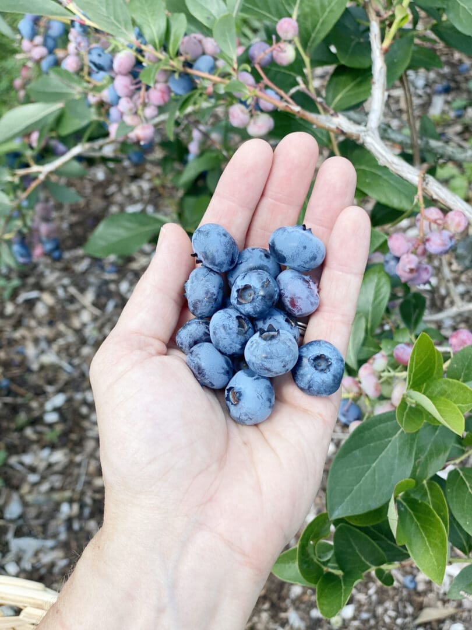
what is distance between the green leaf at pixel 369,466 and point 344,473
0.012 metres
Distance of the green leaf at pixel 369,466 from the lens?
0.415 metres
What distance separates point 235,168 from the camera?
0.482 metres
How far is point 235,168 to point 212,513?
0.180 metres
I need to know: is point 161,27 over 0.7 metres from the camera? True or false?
False
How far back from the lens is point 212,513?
0.418 metres
